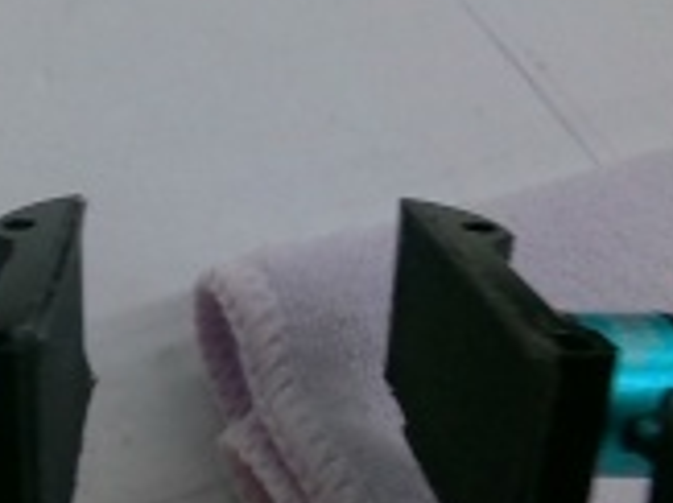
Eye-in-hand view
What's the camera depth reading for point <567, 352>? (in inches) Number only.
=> 3.0
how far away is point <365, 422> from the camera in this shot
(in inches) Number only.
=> 4.1
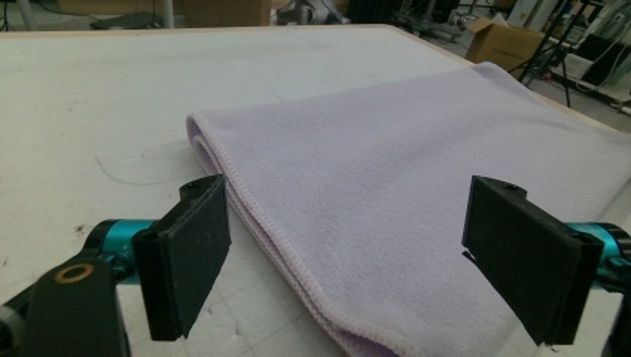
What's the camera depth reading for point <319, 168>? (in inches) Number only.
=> 7.9
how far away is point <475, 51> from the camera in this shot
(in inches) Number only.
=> 101.6
